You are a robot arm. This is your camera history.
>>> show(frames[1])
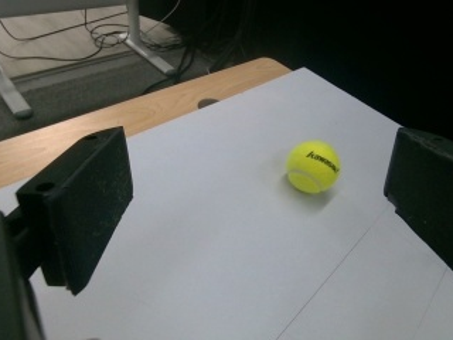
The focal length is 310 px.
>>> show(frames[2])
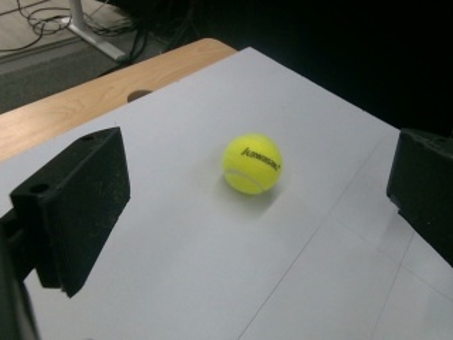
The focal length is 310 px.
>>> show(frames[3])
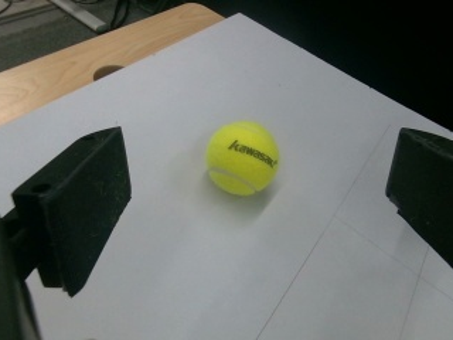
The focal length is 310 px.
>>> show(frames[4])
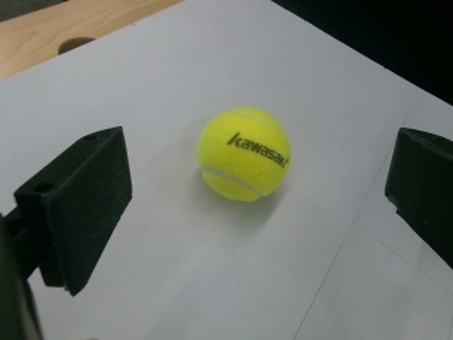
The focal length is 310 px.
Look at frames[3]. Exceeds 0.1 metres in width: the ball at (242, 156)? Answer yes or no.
No

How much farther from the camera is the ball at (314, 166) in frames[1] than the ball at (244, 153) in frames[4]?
0.170 metres

